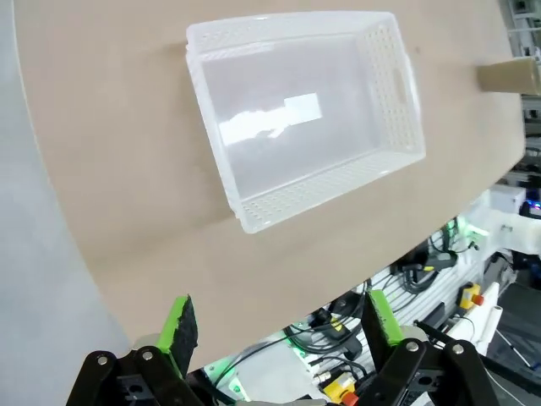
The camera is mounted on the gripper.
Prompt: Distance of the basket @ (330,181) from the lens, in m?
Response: 0.427

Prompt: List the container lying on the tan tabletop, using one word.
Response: Basket

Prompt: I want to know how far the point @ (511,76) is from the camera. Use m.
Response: 0.572

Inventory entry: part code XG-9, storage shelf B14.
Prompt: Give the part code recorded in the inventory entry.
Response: The part code is XG-9.

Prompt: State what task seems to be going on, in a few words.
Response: Unclear; possibly handling the empty basket

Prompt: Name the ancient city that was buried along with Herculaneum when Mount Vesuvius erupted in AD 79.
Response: Pompeii

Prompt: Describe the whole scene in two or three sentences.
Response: An empty, translucent white plastic basket sits on a tan tabletop with a curved edge. Two black gripper fingers with green pads reach in from the bottom of the view. Beyond the table there are black cables, white equipment and some yellow and red parts.

